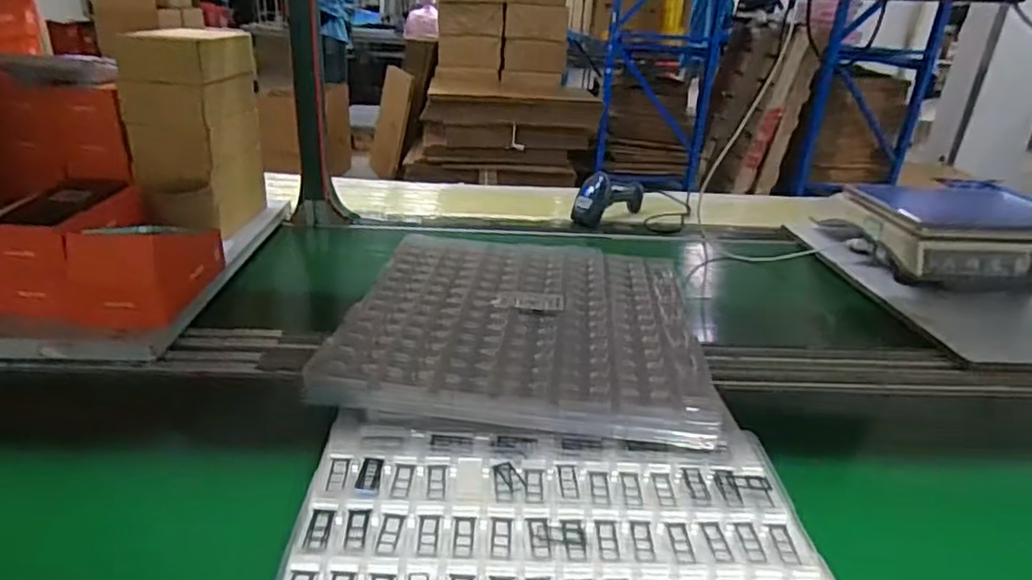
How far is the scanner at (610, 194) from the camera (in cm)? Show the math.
Edges: (573, 200), (642, 200)
Actual size: about 13.9 cm
Size in pixels = 642 - 573 = 69 px
Focal length: about 640 px
Distance from the camera = focal length * actual size / size in pixels = 640 * 13.9 / 69 = 128.9 cm
